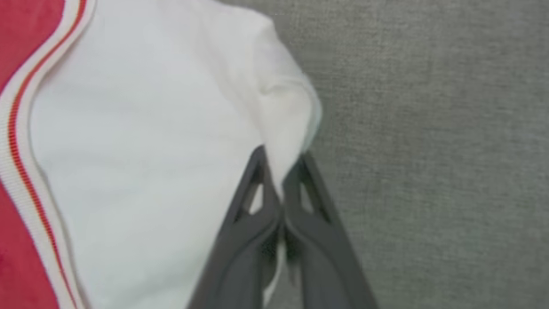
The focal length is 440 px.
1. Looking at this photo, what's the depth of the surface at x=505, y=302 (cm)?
14.9
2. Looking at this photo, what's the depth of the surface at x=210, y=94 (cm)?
14.7
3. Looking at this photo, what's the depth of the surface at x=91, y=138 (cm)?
16.0
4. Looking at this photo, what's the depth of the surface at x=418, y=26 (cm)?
15.8
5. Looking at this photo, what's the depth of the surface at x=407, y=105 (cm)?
15.6
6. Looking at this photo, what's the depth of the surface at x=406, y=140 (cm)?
15.6
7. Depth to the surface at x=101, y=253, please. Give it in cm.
16.2
